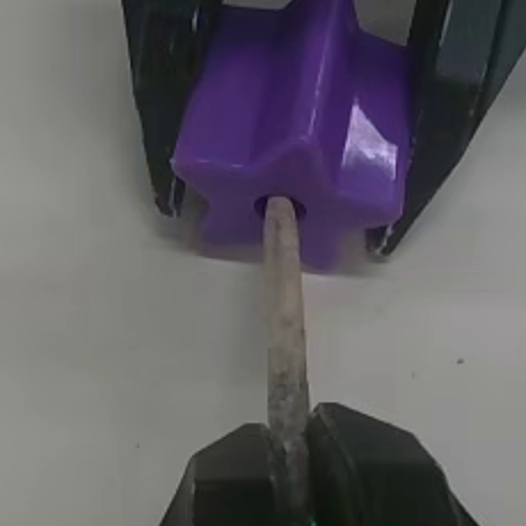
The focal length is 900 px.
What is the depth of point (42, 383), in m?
0.138
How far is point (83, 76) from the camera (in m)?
0.159
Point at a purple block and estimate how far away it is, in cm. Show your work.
Position in the image: (296, 115)
Edge pixels: (195, 90), (407, 138)
Span in pixels = √((407 - 195)² + (138 - 90)²) = 217 px
Physical span ≈ 3.1 cm
Depth = focal length · physical span / span in pixels = 900 · 3.1 / 217 = 12.9 cm
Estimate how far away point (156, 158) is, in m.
0.136
